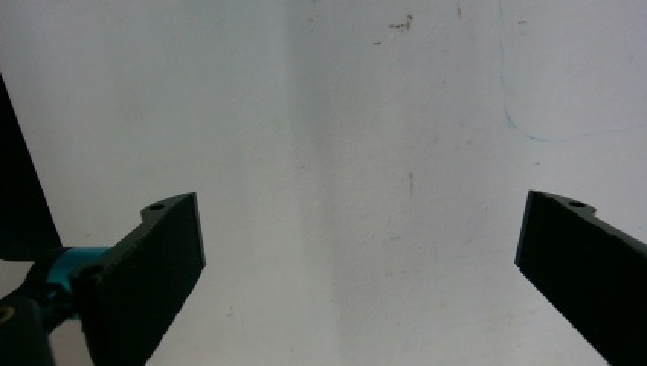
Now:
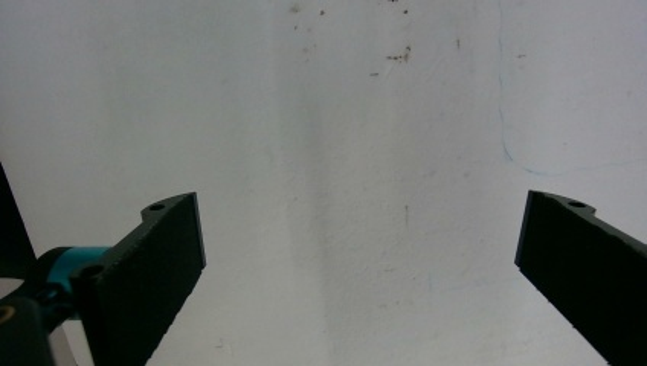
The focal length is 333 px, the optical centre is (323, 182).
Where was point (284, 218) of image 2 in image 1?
[291, 187]
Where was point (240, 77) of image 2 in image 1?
[247, 47]
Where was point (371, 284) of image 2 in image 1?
[377, 252]
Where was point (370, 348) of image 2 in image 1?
[377, 317]
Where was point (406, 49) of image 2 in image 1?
[408, 17]
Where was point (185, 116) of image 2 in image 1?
[195, 87]
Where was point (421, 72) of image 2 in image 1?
[423, 40]
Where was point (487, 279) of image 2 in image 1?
[492, 248]
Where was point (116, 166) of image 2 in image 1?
[129, 137]
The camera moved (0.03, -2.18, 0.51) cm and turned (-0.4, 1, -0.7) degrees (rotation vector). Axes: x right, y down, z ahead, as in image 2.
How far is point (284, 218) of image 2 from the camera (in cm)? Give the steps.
Match in image 1: (291, 187)
Lens distortion: small
Without the rotation = (291, 187) rotated by (0.4, -1, 0.7) degrees = (285, 184)
Shift in y = 184 - 218 = -34 px
Pixels from centre = 184 - 182 = 2 px
Depth = (focal length * move down - pixels from centre * move ahead) / shift = (333 * (-2.18) - 2 * 0.51) / (-34) = (-725.94 - 1.02) / (-34) = -726.96 / (-34) = 21.4 cm
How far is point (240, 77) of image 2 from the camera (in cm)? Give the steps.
Match in image 1: (247, 47)
Lens distortion: small
Without the rotation = (247, 47) rotated by (0.4, -1, 0.7) degrees = (242, 43)
Shift in y = 43 - 77 = -34 px
Pixels from centre = 43 - 182 = -139 px
Depth = (focal length * move down - pixels from centre * move ahead) / shift = (333 * (-2.18) - (-139) * 0.51) / (-34) = (-725.94 - (-70.89)) / (-34) = -655.05 / (-34) = 19.3 cm
